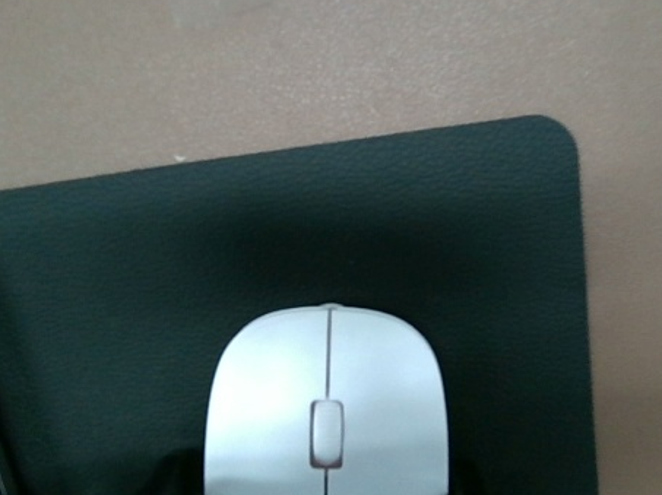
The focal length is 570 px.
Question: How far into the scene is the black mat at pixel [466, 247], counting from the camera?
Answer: About 13.9 centimetres.

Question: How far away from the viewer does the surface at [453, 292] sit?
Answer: Close to 14.0 centimetres.

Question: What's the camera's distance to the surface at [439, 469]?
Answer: The camera is 12.6 centimetres from the surface at [439, 469].

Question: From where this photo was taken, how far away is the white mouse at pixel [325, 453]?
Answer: Maybe 12.5 centimetres.

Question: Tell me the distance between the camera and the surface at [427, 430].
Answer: Roughly 12.7 centimetres.

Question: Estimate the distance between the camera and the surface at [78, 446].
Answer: 14.9 centimetres or so.

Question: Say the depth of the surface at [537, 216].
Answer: It's 13.7 centimetres away.

